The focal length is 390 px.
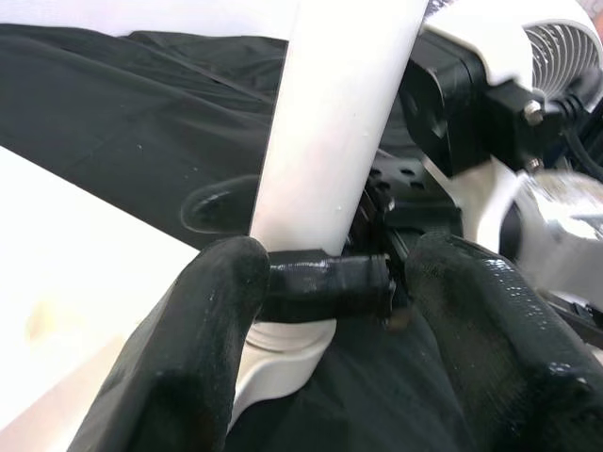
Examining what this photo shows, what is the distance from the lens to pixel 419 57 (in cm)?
12.1

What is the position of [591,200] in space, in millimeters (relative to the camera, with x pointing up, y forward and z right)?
(10, 164, 127)

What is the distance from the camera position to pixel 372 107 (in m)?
0.119

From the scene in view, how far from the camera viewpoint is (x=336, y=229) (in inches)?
5.49

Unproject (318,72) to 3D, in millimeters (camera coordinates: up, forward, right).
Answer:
(45, 113, 5)

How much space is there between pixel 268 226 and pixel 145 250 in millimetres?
106

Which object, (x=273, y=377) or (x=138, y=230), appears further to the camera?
(x=138, y=230)

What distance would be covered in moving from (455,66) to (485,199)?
0.166ft

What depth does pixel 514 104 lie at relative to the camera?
0.110 meters

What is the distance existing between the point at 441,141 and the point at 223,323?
99 mm

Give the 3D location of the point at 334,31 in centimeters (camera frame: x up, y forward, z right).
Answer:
(5.5, 10.7, 0.9)

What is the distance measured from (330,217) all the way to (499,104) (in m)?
0.064

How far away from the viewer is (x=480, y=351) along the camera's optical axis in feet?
0.211

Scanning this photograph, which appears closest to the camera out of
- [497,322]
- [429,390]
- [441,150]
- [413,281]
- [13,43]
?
[497,322]

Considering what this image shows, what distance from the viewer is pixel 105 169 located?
0.936ft

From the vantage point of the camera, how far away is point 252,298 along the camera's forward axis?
0.086m

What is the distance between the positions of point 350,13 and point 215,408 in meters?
0.102

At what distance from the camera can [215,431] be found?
0.063 m

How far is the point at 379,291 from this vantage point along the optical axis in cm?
13.0

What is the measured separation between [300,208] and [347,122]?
33mm

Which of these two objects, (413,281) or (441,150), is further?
(441,150)

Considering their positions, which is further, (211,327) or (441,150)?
(441,150)

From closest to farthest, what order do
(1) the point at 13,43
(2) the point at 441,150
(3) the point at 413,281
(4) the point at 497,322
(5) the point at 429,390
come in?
1. (4) the point at 497,322
2. (3) the point at 413,281
3. (2) the point at 441,150
4. (5) the point at 429,390
5. (1) the point at 13,43
